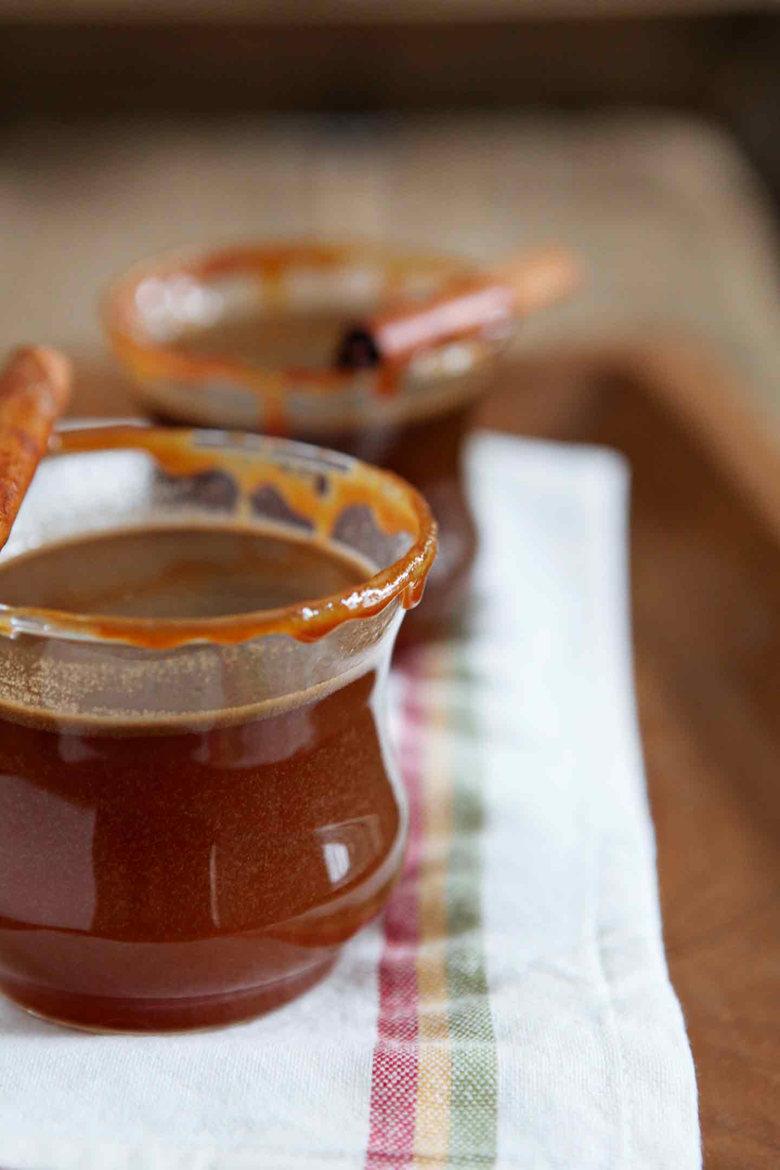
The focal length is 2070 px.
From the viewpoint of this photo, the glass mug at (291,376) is 37.8 centimetres away.
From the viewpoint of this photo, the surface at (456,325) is 39.5 centimetres away.
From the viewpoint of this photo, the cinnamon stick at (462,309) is 39.8 centimetres away.
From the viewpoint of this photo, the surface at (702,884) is 34.3 centimetres away.
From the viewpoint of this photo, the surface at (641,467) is 47.5 centimetres away.
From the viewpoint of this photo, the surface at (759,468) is 44.0 centimetres away.
